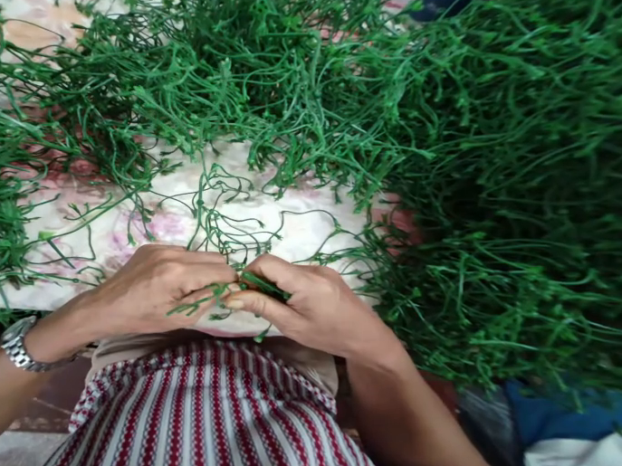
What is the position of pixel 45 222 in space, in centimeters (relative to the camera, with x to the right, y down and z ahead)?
(-23.0, -1.2, 19.4)

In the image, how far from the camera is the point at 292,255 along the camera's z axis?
0.293 m

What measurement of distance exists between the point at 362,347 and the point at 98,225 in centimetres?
24.1

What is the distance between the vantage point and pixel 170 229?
246 mm

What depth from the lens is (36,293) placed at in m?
0.178

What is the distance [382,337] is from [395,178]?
227mm

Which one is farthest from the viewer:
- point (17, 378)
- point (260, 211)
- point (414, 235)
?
point (414, 235)

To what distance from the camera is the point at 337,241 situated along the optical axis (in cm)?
31.9

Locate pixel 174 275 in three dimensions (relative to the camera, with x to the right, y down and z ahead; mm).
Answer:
(-78, 34, 156)

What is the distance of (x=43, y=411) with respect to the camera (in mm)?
339

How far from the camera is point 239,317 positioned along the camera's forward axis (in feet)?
0.818

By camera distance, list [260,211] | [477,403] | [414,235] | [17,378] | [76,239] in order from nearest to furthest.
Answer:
[17,378], [76,239], [260,211], [414,235], [477,403]

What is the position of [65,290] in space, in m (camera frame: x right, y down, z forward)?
(-0.199, 0.067, 0.190)

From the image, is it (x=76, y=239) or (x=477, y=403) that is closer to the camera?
(x=76, y=239)

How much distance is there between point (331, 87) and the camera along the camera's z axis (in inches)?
11.32

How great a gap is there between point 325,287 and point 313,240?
11.5cm

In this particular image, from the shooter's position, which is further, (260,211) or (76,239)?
(260,211)

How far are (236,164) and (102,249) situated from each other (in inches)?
7.02

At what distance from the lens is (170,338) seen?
368mm

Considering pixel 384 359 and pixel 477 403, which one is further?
pixel 477 403

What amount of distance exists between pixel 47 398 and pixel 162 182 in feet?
1.685

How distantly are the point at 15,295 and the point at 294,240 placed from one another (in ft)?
0.855

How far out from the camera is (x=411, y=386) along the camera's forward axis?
0.786 feet
